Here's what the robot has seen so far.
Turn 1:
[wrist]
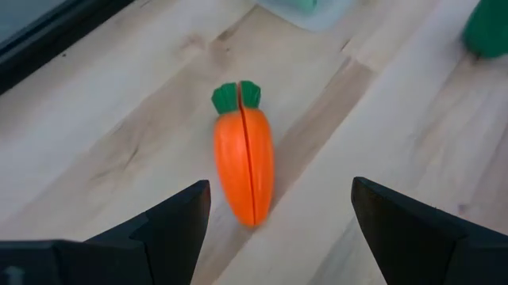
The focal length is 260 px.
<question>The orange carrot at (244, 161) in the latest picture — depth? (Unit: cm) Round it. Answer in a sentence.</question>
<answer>The orange carrot at (244, 161) in the latest picture is at a depth of 15 cm.</answer>
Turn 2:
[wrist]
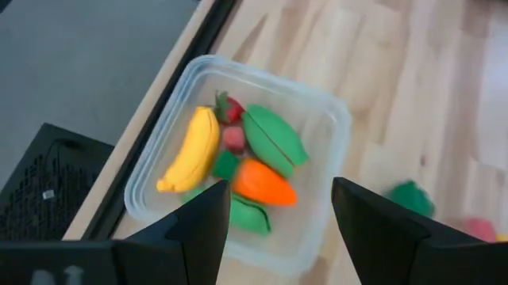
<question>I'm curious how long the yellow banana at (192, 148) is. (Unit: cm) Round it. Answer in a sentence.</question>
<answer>Taking its longest dimension, the yellow banana at (192, 148) measures about 9 cm.</answer>
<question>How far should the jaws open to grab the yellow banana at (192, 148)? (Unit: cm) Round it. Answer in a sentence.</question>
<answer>Side to side, the width of the yellow banana at (192, 148) is about 4 cm.</answer>
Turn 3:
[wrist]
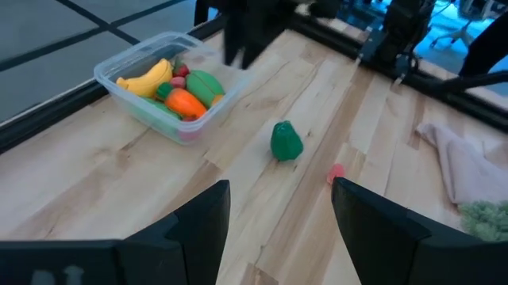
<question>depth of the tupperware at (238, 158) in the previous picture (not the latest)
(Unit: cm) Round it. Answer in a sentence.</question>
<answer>The camera depth at the tupperware at (238, 158) in the previous picture (not the latest) is 26 cm.</answer>
